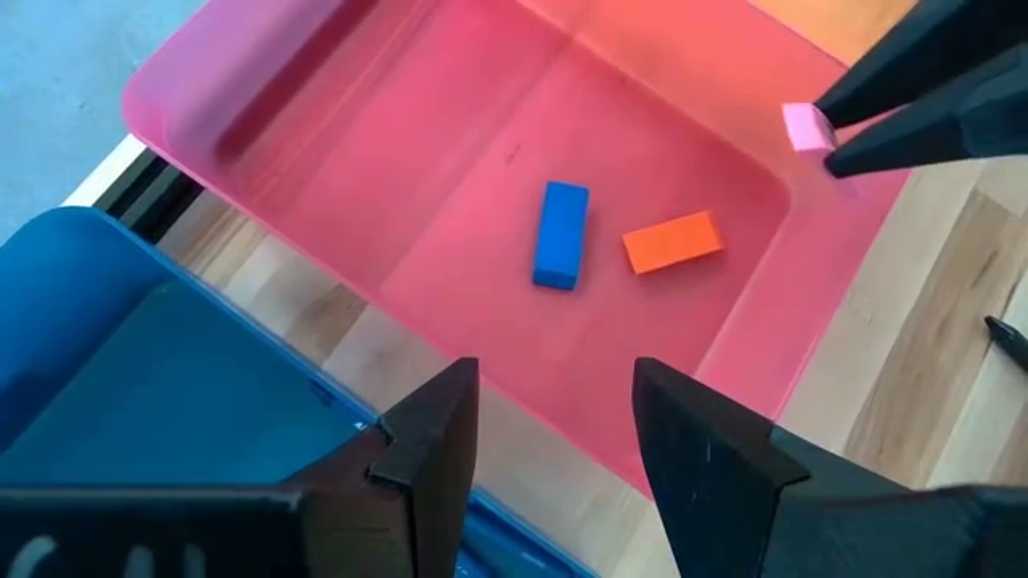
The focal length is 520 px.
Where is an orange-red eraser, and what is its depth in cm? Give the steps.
Position in the image: (672, 243)
Endpoints: (626, 256), (717, 228)
Apparent span = √((717 - 626)² + (256 - 228)²) = 95 px
True span ≈ 4.7 cm
Distance = focal length × true span / apparent span = 520 × 4.7 / 95 = 25.7 cm
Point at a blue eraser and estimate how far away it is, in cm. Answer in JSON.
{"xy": [559, 236], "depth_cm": 24.1}
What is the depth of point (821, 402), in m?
0.249
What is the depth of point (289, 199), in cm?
24.3
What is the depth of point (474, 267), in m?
0.246
